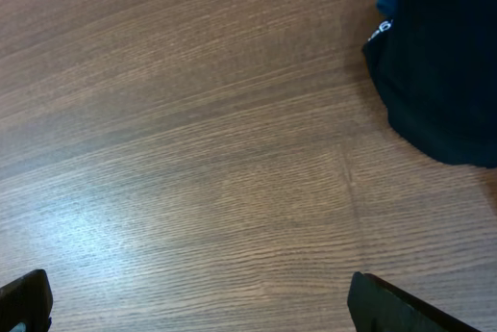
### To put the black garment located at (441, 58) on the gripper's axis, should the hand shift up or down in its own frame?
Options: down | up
up

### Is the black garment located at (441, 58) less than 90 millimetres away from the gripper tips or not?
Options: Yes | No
No

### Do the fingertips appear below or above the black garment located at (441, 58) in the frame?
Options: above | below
below

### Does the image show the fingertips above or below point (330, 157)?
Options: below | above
below

